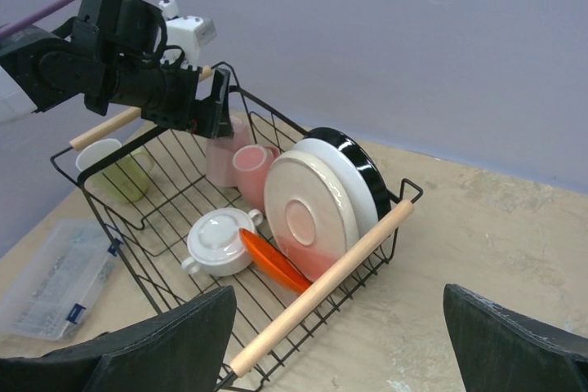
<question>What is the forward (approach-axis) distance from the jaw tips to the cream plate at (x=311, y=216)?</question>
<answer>About 27.3 cm, forward only.</answer>
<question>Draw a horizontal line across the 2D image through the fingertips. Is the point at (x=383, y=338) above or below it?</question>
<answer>In the 2D image, the point at (x=383, y=338) is below the fingertips.</answer>
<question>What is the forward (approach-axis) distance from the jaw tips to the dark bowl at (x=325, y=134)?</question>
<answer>About 35.1 cm, forward only.</answer>
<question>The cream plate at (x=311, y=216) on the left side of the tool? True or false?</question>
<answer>True.</answer>
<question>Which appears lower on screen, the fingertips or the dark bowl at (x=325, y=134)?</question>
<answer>The fingertips are lower in the picture.</answer>
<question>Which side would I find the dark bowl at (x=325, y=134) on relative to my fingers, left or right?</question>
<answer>Left, judging by the image.</answer>
